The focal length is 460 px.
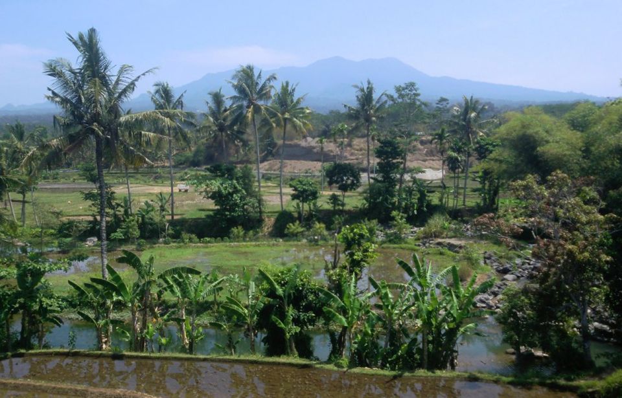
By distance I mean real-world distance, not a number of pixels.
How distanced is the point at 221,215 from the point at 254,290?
18104 mm

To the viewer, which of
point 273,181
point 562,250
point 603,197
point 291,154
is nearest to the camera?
point 562,250

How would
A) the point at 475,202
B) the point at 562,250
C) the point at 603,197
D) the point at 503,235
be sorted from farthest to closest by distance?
the point at 475,202 > the point at 603,197 > the point at 503,235 > the point at 562,250

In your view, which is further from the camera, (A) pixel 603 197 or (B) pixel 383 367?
(A) pixel 603 197

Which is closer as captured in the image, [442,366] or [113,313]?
[442,366]

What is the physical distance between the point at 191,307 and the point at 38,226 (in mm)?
19064

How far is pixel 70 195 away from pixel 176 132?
67.9ft

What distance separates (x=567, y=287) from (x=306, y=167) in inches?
2072

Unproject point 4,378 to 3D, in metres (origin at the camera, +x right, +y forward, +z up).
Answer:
(-8.33, 12.41, -4.89)

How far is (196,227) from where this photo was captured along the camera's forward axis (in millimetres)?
32781

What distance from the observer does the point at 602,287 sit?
12.4 meters

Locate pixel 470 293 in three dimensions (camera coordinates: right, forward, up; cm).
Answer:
(435, 1250, -259)

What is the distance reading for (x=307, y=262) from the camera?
83.1 ft

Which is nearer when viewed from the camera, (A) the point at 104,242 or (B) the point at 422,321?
(B) the point at 422,321

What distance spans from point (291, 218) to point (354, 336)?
1921cm

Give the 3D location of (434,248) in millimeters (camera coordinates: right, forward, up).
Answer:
(7127, 26391, -2881)

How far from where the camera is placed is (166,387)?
39.9ft

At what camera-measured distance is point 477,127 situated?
40.1 meters

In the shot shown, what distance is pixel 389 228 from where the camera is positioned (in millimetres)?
32781

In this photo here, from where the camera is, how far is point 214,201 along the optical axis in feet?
104

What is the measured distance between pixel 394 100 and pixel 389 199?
536 inches

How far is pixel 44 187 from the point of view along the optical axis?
48969 mm

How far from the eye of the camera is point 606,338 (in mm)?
15289
